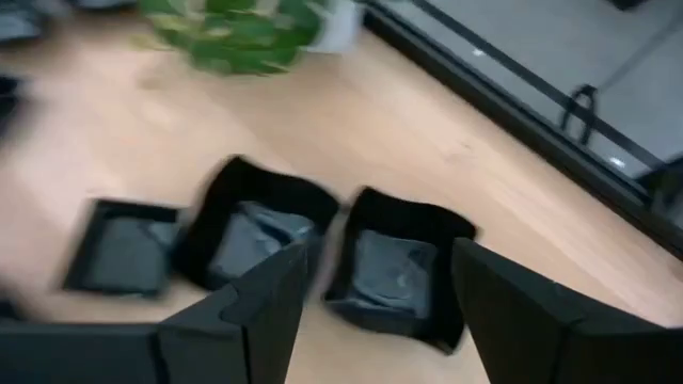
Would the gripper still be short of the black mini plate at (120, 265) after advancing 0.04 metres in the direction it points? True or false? true
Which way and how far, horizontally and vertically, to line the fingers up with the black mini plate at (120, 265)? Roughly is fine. 0.16 metres to the left and 0.07 metres down
